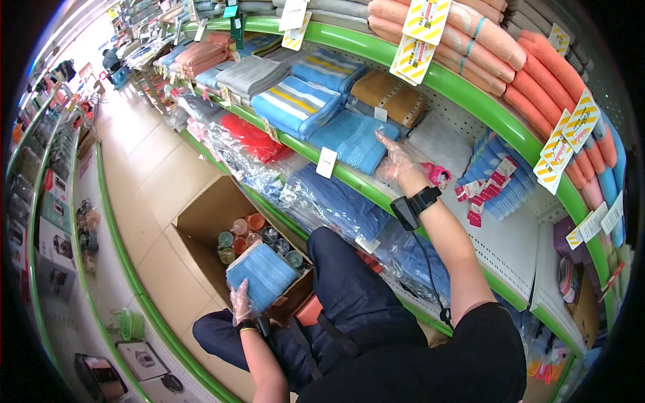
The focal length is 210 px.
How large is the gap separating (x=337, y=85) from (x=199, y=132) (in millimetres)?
1125

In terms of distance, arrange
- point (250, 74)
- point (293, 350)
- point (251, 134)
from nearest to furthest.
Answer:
point (293, 350) → point (250, 74) → point (251, 134)

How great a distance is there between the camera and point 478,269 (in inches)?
10.98

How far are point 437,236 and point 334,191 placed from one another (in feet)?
1.331

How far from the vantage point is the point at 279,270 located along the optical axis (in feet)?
2.000

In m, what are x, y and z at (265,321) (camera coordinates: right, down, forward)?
(-0.164, 0.351, 0.498)

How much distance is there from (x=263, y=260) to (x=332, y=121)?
1.544ft

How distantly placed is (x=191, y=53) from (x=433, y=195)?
3.268 feet

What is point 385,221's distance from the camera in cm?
67.4

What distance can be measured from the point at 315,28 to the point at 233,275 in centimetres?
67.3

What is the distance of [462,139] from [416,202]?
0.301 m

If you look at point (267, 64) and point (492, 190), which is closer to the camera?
point (492, 190)

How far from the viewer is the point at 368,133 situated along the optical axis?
0.495 metres

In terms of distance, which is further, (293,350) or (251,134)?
(251,134)

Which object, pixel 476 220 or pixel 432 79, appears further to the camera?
pixel 476 220

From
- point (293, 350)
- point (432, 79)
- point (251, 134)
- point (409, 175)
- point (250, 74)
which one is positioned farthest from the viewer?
point (251, 134)

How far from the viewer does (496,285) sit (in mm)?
376

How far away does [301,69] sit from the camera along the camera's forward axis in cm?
53.3

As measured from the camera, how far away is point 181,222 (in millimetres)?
707

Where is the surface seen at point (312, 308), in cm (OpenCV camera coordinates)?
(-3.3, 34.0, 57.0)

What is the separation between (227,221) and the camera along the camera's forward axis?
94.3 cm

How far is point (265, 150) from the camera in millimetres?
778

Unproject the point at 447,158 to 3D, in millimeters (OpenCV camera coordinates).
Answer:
(331, -104, 479)
